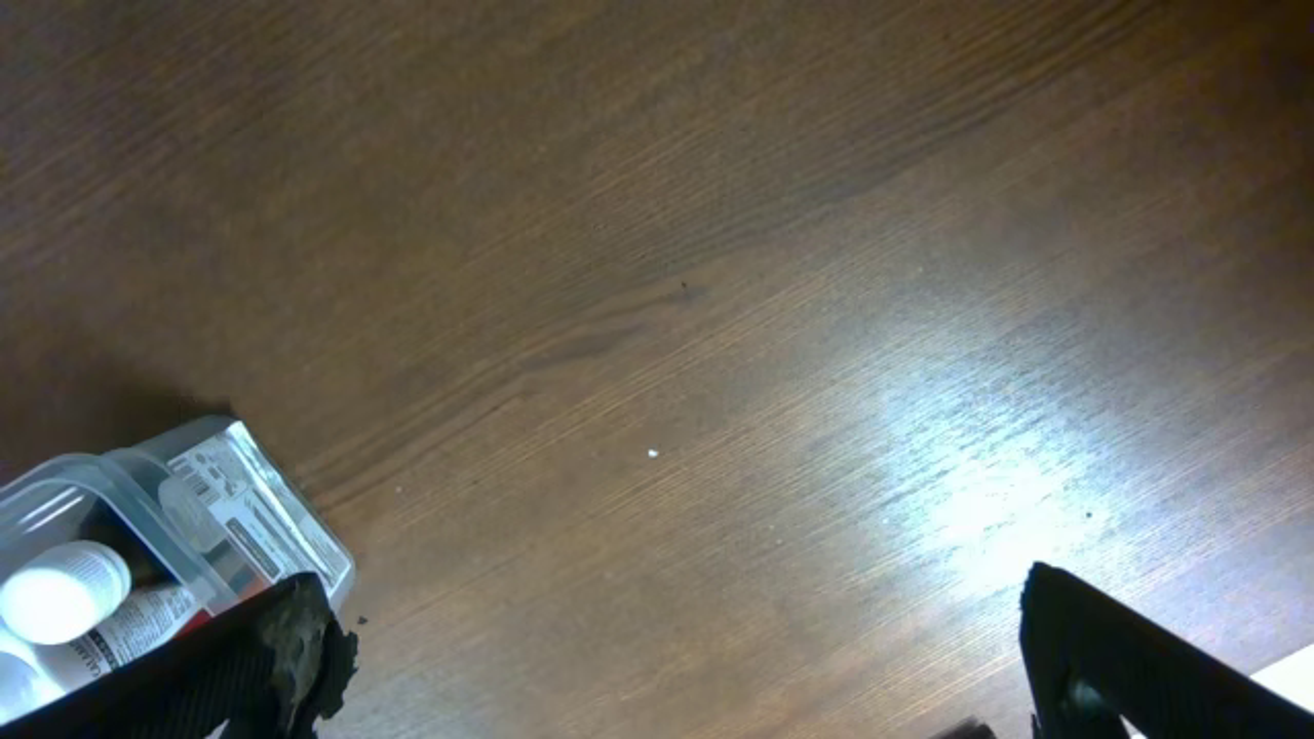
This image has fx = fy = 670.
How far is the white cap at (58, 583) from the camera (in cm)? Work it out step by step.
Physical span ≈ 2.8 cm
Edges: (38, 557), (90, 626)
Apparent span = √((90 − 38)² + (626 − 557)²) = 86 px
Distance from the camera = focal length × physical span / apparent span = 670 × 2.8 / 86 = 21.8 cm
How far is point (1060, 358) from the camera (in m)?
0.348
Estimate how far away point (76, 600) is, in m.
0.222
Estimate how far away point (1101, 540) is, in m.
0.374
